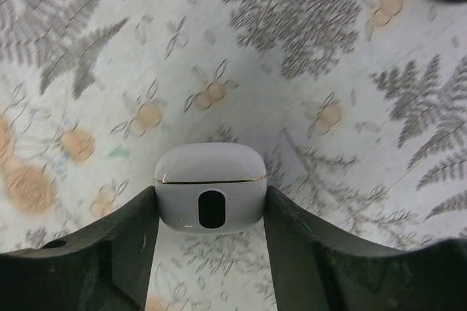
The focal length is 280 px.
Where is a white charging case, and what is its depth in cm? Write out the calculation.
Location: (210, 173)
Endpoints: (155, 188), (265, 188)
Size in the image = 265 - 155 = 110 px
Actual size ≈ 5.1 cm
Distance from the camera = focal length × actual size / size in the image = 280 × 5.1 / 110 = 13.0 cm
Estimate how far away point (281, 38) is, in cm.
14.2
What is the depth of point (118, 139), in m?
0.153
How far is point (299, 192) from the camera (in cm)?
15.3
